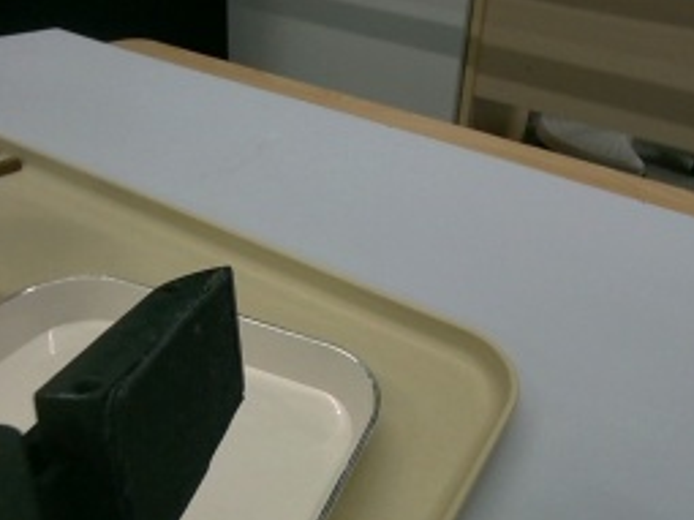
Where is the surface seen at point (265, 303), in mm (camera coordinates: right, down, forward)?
(-35, 20, 273)

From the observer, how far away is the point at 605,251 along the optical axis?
322 millimetres

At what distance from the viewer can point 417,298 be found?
0.282 meters

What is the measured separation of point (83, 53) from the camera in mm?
590

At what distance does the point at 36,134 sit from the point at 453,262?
299mm

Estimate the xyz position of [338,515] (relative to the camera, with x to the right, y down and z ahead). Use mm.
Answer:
(-2, 79, 184)

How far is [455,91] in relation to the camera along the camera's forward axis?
58.36 inches

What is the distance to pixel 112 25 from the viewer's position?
137.4 centimetres

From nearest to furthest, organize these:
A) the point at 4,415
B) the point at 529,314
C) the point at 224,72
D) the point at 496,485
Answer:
the point at 496,485
the point at 4,415
the point at 529,314
the point at 224,72

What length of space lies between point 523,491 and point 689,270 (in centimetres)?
19.0

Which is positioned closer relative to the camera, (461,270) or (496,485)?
(496,485)

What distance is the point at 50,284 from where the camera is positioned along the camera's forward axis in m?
0.255

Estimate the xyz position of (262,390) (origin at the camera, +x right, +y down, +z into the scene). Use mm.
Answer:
(-31, 49, 228)

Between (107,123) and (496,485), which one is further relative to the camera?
(107,123)

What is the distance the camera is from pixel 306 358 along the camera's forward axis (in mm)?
230

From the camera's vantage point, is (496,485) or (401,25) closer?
(496,485)

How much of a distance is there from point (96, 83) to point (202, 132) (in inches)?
5.50

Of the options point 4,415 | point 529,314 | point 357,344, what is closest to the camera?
point 4,415

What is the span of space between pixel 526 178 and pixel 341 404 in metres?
0.243

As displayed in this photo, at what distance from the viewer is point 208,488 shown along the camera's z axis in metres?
0.193

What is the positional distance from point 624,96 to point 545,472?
1.325m

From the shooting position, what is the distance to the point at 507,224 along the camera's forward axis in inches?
13.57

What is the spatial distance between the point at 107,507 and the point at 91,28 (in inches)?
57.94
